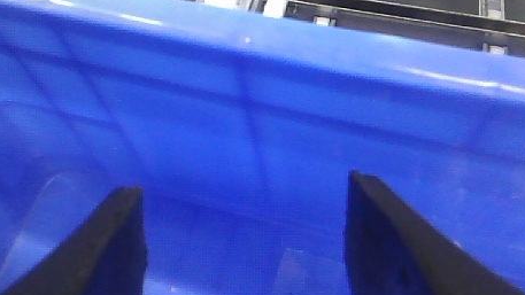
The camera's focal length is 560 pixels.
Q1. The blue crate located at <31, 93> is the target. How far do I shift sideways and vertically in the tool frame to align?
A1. Left: 8.6 centimeters; down: 2.0 centimeters.

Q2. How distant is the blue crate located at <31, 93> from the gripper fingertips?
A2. Roughly 14.7 centimeters.

